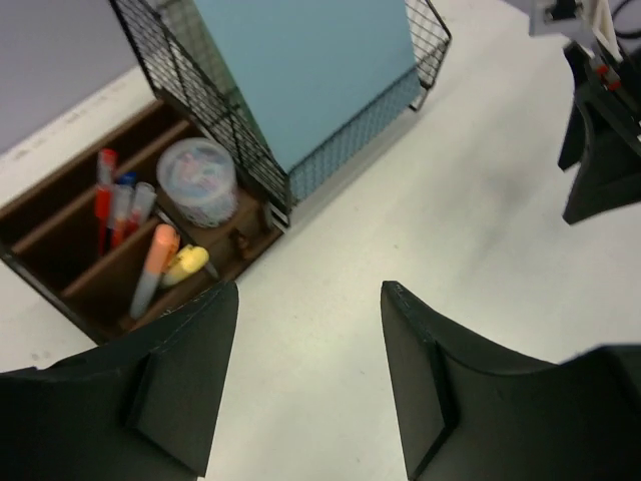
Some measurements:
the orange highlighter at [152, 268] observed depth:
328 mm
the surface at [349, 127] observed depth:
411 mm
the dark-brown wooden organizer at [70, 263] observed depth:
329 mm
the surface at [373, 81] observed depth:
416 mm
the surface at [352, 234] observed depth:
450 mm
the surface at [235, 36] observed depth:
309 mm
